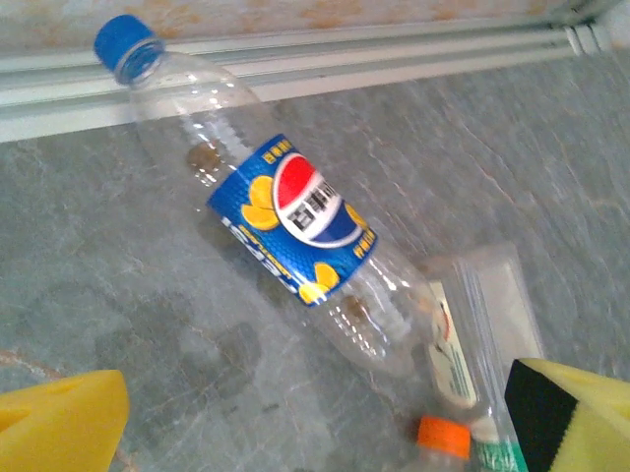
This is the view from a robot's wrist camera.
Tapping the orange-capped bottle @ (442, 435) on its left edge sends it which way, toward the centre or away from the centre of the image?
away from the centre
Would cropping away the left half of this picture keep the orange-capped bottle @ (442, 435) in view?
yes
